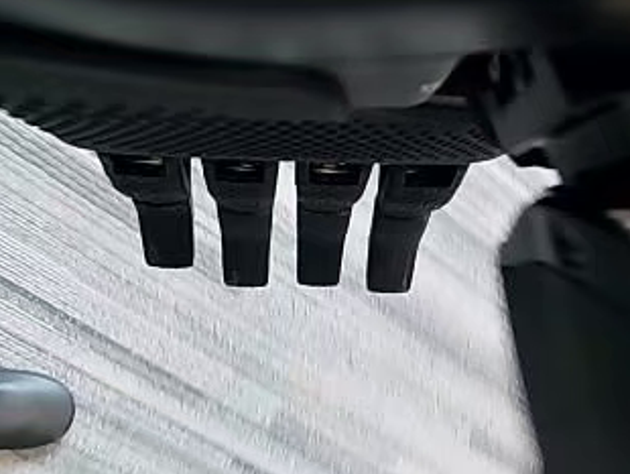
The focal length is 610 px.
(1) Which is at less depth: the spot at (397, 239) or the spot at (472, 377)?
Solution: I'd say the spot at (397, 239).
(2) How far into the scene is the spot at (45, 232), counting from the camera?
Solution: Somewhere near 22.9 inches.
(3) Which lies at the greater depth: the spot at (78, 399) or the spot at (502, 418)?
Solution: The spot at (502, 418) lies farther out.
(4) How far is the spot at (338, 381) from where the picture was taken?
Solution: Estimated at 26.4 inches.
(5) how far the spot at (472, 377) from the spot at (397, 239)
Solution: The distance is about 24.3 inches.
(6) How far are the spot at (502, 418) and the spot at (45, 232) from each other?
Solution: Roughly 22.1 inches in a straight line.
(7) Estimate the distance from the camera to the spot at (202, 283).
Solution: The camera is 24.7 inches from the spot at (202, 283).
